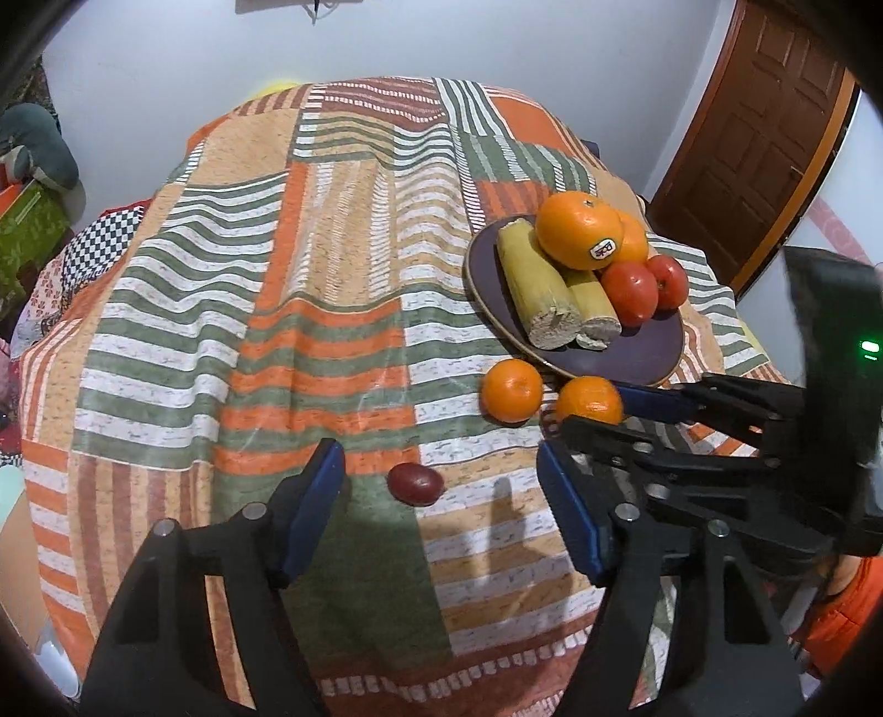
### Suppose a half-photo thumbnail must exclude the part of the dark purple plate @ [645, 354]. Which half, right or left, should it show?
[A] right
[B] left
[B] left

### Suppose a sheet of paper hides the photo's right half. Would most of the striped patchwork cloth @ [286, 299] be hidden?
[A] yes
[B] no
[B] no

